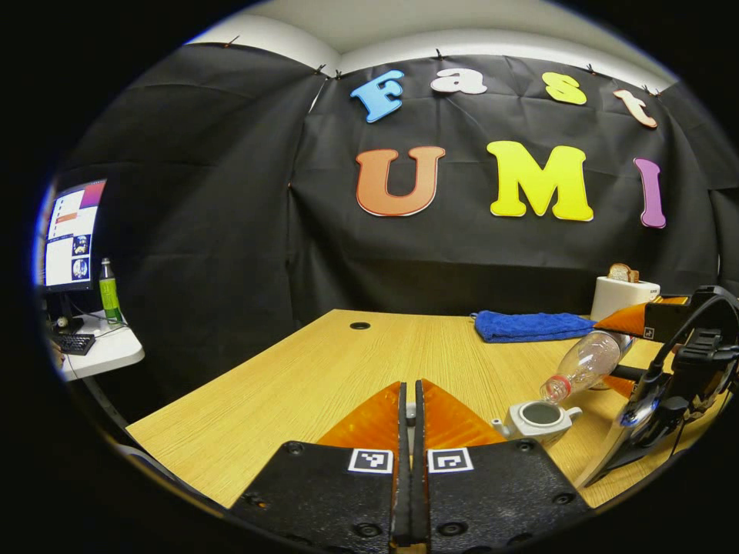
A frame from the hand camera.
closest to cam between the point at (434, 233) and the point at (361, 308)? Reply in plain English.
Depth-wise, of the point at (434, 233) and the point at (361, 308), the nearer is the point at (434, 233).

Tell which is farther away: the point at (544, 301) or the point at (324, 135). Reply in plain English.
Out of the point at (544, 301) and the point at (324, 135), the one further from the camera is the point at (324, 135).

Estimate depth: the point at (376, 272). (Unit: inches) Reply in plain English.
From the viewpoint of this photo, the point at (376, 272) is 31.6 inches away.

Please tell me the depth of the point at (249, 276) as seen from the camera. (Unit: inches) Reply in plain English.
Along the camera's viewing axis, the point at (249, 276) is 30.2 inches out.

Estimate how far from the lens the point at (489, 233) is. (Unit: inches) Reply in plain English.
The estimated depth of the point at (489, 233) from the camera is 26.0 inches.

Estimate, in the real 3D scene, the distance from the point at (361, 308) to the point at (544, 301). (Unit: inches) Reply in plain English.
A string stretched from the point at (361, 308) to the point at (544, 301) would measure 24.2 inches.

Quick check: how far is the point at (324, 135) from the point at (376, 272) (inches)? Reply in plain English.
The point at (376, 272) lies at a distance from the point at (324, 135) of about 27.2 inches.

